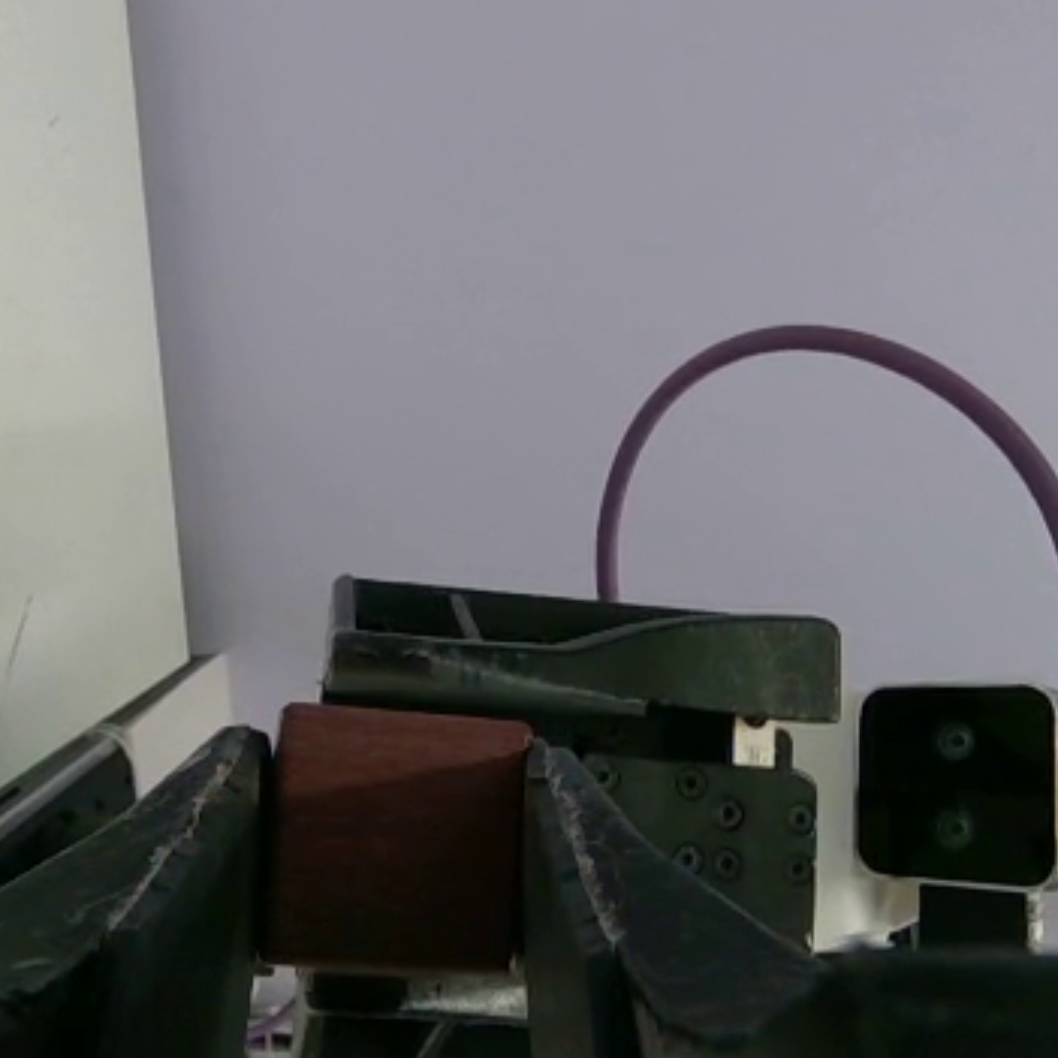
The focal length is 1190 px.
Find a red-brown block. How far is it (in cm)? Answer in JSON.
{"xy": [381, 866], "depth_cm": 14.0}
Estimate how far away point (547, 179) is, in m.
0.77
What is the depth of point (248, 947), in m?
0.13
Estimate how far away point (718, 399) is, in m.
0.78
